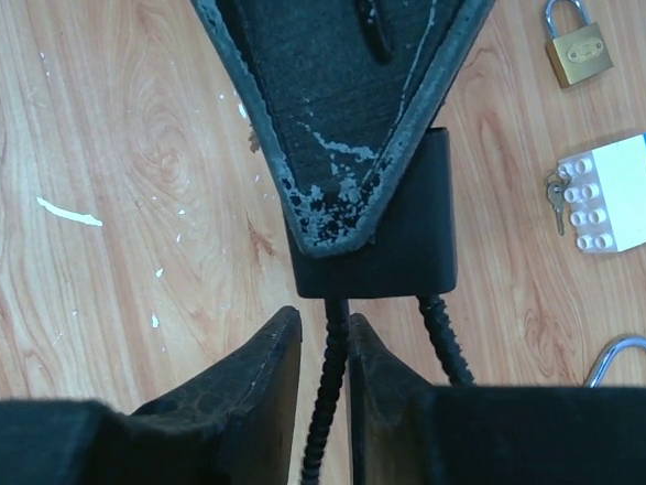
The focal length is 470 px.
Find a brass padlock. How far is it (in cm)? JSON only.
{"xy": [579, 54], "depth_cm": 29.9}
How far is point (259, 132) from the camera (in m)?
0.077
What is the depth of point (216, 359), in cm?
26.2
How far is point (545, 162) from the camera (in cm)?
30.7
